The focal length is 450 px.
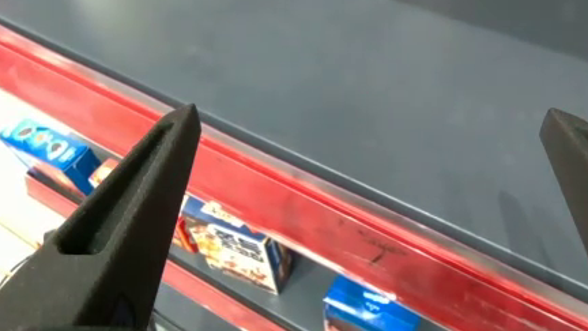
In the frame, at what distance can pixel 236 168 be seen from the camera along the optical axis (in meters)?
0.261

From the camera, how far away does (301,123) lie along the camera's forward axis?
0.249 metres

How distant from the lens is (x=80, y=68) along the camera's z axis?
0.962ft

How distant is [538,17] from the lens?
27.8cm

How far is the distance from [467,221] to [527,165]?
0.164 feet

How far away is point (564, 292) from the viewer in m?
0.194

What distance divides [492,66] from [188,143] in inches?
8.48

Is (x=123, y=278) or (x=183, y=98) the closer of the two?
(x=123, y=278)

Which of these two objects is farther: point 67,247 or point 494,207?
point 494,207

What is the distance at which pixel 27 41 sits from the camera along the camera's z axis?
1.007ft

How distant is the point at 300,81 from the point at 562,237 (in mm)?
165

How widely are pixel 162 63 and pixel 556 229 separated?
243 mm

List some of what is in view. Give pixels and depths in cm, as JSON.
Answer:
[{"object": "shelf board", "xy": [453, 67], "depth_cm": 26.2}]

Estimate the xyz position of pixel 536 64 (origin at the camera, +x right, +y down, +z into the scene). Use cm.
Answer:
(15.3, -6.3, 25.9)

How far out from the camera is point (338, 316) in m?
0.494

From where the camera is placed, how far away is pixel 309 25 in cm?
28.8

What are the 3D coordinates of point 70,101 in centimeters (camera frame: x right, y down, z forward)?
(-15.2, -4.4, 31.7)
